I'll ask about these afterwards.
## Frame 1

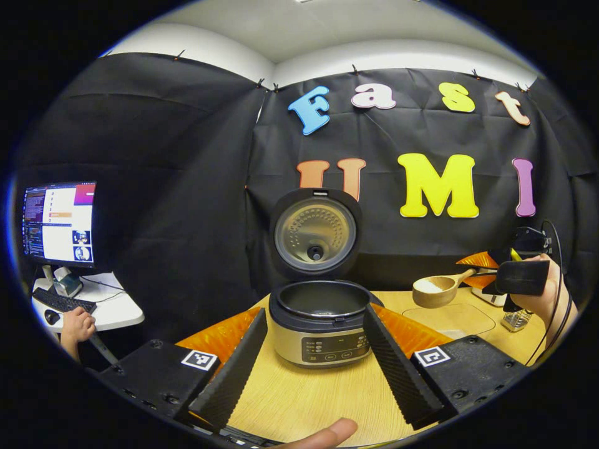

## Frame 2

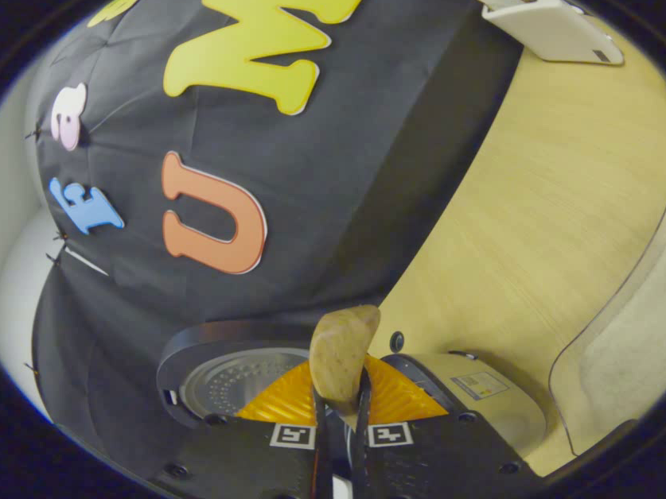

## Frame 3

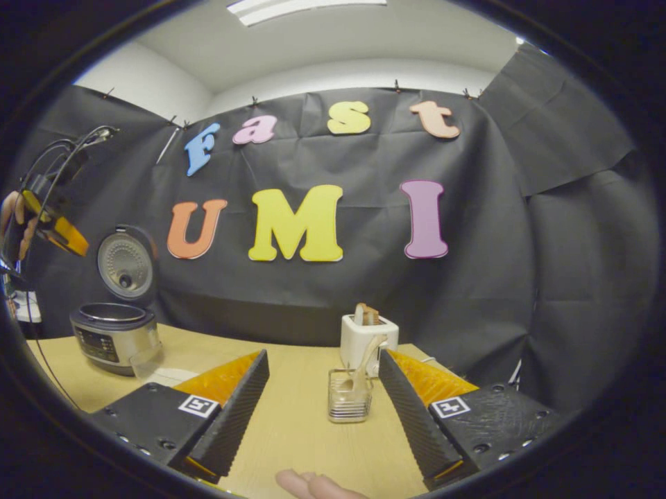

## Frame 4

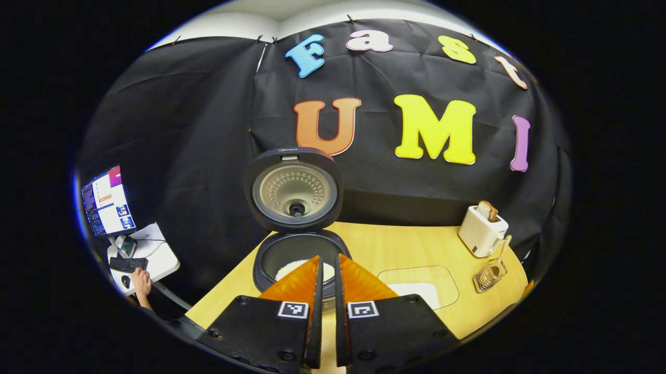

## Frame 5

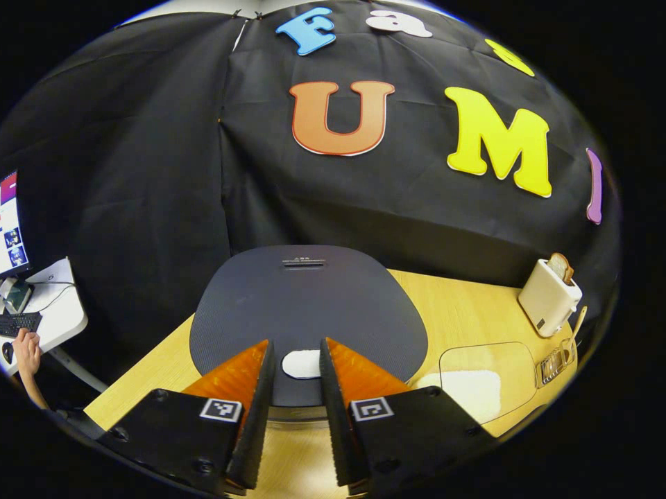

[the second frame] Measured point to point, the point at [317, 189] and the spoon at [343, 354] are 472 mm apart.
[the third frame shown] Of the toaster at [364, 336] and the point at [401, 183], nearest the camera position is the toaster at [364, 336].
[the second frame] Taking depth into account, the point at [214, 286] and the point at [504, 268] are 754 mm apart.
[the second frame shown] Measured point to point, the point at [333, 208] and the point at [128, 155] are 542 mm apart.
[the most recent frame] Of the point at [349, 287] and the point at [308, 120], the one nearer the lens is the point at [349, 287].
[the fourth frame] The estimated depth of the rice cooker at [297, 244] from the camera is 392 mm.
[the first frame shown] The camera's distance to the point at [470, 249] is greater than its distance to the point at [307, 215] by 98 mm.
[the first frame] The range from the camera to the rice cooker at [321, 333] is 248 mm.
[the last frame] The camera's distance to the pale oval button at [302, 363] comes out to 128 mm.
